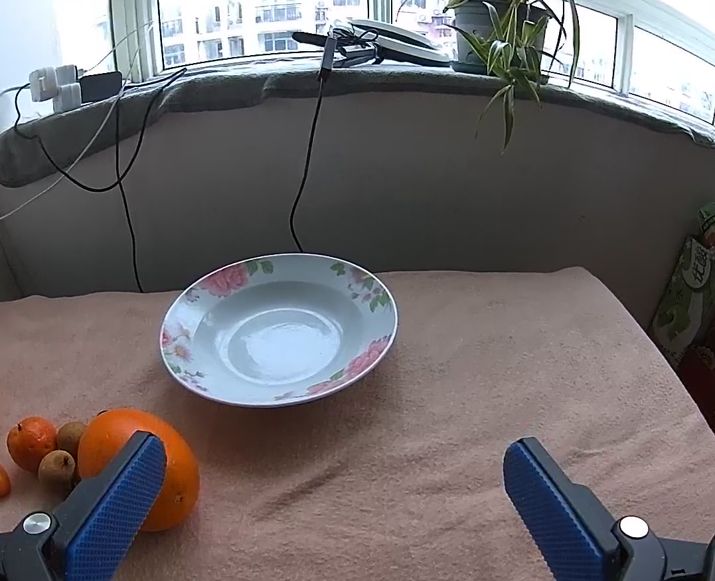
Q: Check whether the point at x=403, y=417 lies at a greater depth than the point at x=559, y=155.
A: No.
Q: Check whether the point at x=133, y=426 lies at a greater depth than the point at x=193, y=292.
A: No.
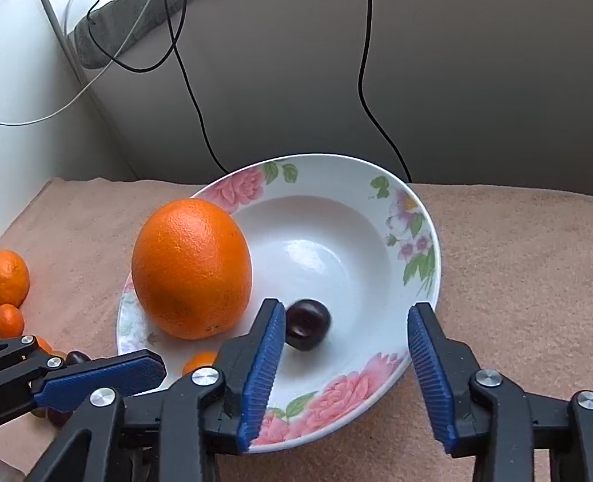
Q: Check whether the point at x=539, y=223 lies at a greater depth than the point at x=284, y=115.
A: No.
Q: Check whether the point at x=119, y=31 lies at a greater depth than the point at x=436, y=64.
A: Yes.
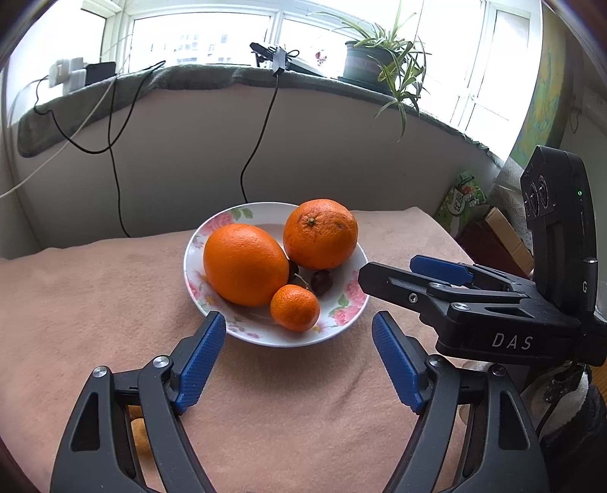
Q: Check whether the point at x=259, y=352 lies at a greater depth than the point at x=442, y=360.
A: Yes.
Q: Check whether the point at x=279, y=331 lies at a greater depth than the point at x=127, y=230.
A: No.
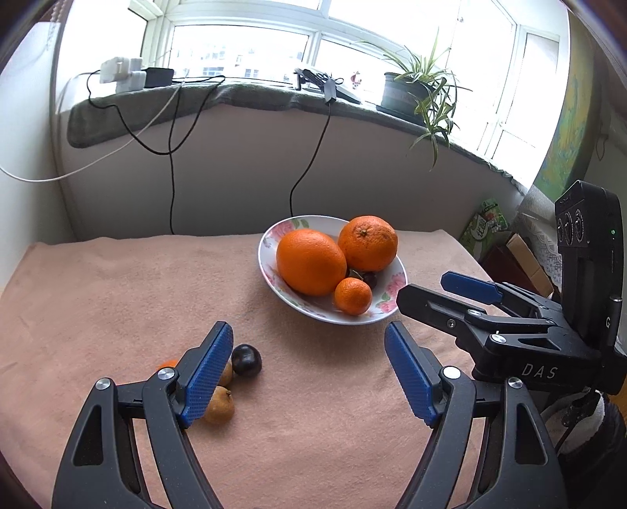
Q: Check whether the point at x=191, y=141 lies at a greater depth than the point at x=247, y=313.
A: Yes.
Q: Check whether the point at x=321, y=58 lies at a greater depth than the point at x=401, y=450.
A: Yes.
